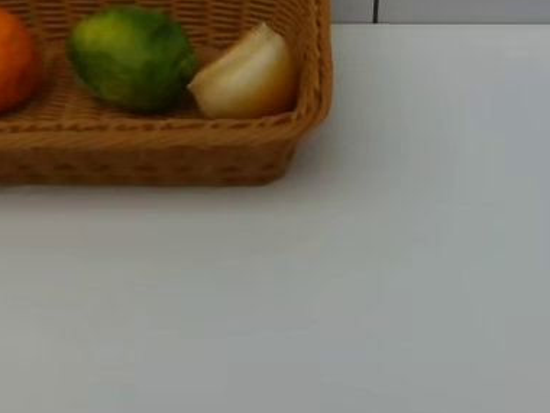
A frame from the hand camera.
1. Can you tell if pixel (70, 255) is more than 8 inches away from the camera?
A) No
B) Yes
B
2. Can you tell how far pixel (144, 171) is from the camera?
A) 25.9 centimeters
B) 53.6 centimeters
B
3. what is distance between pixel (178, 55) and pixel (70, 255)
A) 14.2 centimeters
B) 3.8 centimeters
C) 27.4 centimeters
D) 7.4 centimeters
A
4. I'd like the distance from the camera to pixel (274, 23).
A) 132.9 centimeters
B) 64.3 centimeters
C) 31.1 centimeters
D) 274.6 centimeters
B
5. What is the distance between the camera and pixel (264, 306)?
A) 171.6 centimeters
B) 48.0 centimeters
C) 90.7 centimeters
B
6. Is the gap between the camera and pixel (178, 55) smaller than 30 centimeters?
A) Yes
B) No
B
